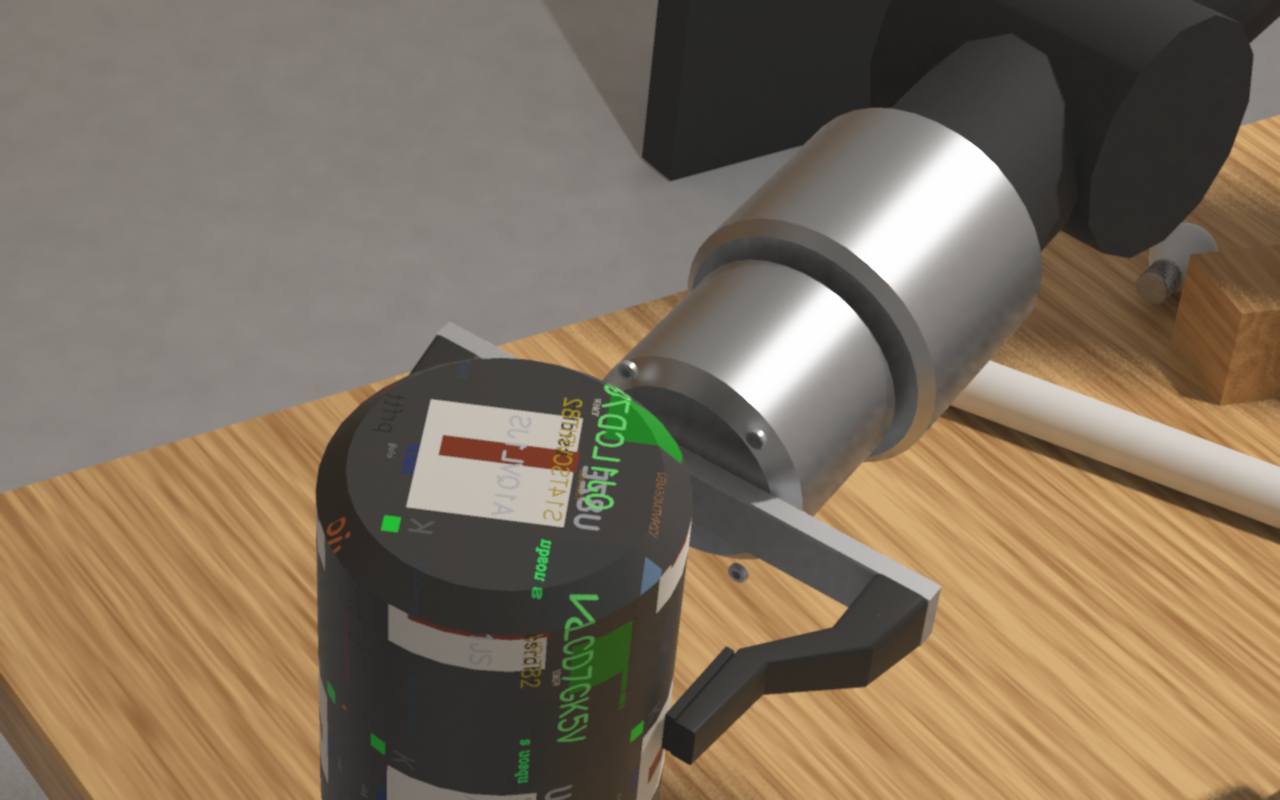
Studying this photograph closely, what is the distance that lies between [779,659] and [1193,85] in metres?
0.21

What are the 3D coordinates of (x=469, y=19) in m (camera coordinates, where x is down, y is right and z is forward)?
(-0.438, -0.196, 3.457)

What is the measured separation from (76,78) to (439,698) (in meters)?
2.77

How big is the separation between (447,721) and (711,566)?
665mm

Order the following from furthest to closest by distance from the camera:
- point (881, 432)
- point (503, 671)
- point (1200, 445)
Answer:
point (1200, 445)
point (881, 432)
point (503, 671)

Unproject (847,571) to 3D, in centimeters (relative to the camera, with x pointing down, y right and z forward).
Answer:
(3.7, 4.5, 65.4)

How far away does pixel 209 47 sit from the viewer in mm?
3348

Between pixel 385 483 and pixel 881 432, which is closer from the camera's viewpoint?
pixel 385 483

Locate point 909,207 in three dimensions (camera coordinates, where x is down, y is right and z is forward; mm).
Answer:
(-45, 62, 695)

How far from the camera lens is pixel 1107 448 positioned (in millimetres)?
1321

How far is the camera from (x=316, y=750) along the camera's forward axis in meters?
1.14

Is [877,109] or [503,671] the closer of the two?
[503,671]

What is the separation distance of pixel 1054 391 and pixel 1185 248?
5.80 inches

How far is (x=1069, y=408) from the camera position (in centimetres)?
132.8

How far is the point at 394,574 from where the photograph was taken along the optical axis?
1.877 feet

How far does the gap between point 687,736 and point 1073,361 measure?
0.81 metres

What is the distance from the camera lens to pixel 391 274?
9.843 ft

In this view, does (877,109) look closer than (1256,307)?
Yes

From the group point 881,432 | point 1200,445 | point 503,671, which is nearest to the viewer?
point 503,671

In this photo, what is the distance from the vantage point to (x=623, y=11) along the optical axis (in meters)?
3.51

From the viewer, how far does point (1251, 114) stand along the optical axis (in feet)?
11.28

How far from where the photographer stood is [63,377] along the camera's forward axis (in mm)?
2805

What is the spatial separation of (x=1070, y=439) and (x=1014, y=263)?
62.8 cm
